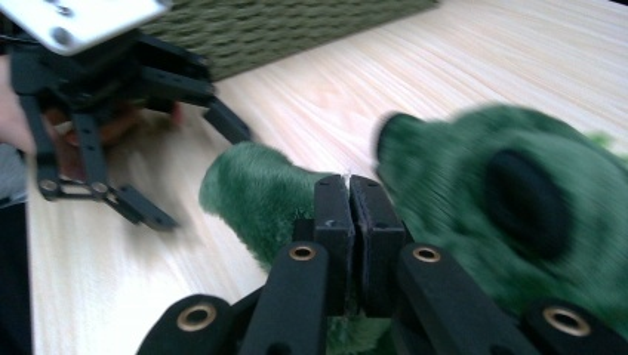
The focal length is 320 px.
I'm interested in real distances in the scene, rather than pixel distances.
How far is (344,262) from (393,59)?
0.953 ft

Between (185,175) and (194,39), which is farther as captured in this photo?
(194,39)

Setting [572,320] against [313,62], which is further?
[313,62]

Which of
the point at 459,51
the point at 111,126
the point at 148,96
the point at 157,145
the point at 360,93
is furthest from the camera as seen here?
the point at 459,51

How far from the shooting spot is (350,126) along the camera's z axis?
10.44 inches

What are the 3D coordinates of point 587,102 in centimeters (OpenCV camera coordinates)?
(22.5, -6.1, 26.2)

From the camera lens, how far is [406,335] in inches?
2.62

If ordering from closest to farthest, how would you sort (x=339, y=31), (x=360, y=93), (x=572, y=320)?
(x=572, y=320) < (x=360, y=93) < (x=339, y=31)

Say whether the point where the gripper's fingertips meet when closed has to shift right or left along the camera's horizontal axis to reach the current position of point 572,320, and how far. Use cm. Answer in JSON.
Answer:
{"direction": "right", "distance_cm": 3.4}

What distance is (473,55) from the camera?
0.32 metres

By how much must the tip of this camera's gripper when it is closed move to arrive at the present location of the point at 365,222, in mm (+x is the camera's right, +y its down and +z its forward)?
(4, 5, -33)

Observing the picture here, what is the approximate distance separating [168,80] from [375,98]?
168 mm

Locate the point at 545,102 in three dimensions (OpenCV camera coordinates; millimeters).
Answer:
(193, -62, 266)

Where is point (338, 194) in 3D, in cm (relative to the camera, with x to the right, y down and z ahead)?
(0.7, 0.5, 9.2)

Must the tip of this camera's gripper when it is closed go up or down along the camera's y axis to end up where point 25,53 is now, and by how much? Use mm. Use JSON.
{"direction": "up", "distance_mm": 73}

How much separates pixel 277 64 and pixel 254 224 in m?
0.24

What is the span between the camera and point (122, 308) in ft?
0.61

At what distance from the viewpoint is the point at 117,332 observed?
177 mm

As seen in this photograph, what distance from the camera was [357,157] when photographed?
9.56 inches

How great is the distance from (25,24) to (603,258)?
23.4 centimetres

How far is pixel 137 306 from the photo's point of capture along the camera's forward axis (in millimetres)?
184

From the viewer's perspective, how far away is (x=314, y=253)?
69mm

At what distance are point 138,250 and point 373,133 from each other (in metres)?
0.19

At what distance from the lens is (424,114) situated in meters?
0.27

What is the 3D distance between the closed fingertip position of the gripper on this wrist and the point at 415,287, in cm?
5.5

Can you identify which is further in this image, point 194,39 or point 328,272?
point 194,39

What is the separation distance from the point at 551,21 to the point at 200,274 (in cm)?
42.6
